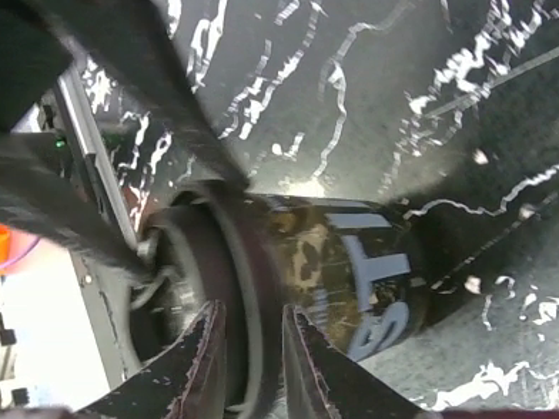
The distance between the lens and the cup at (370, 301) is 0.20 m.
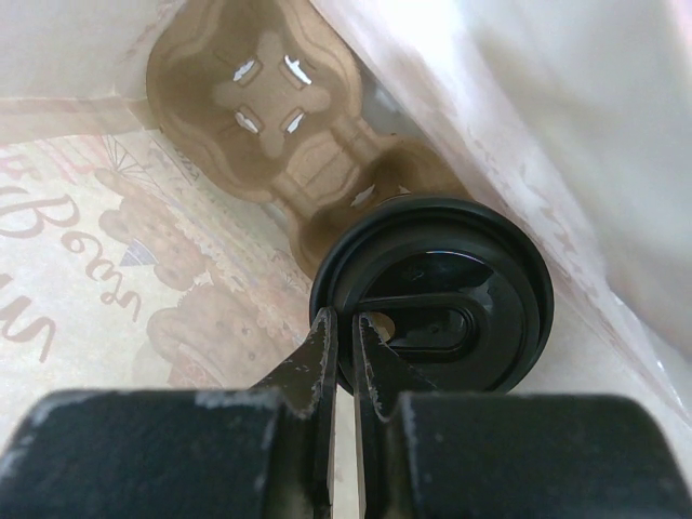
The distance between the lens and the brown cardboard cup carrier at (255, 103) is 0.27 m.
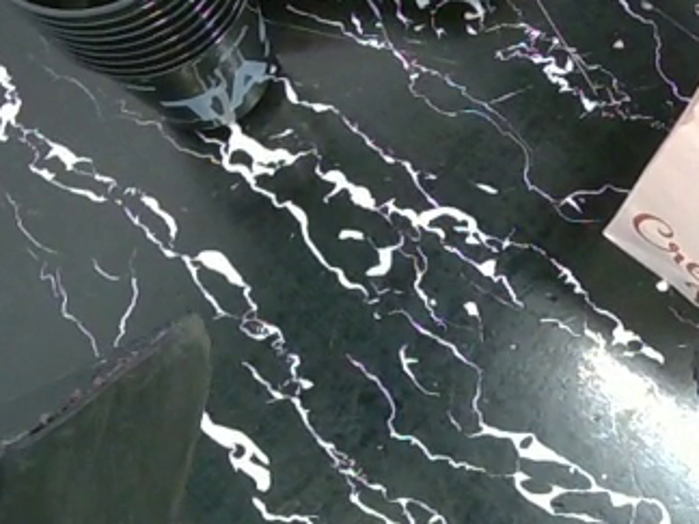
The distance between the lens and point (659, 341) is 0.38 m.
